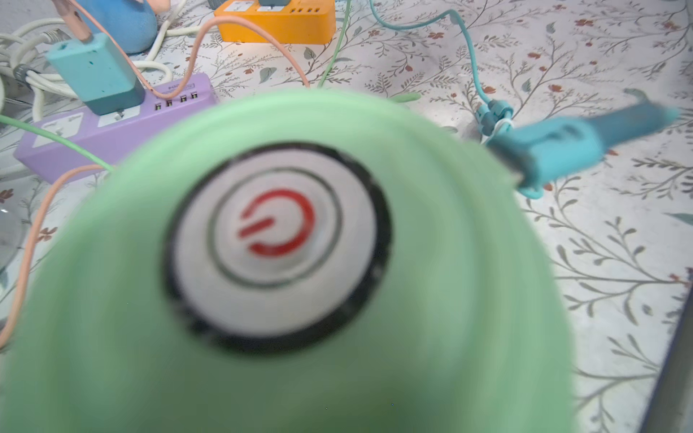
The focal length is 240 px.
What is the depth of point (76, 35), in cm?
16.5
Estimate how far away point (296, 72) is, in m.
0.276
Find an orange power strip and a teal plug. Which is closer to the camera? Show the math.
Orange power strip: pixel (301, 21), depth ≈ 29.3 cm
Teal plug: pixel (92, 66), depth ≈ 17.8 cm
Depths: 17.8 < 29.3
Answer: teal plug
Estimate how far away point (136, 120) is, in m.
0.198
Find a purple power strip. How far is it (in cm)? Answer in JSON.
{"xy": [112, 134], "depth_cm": 19.8}
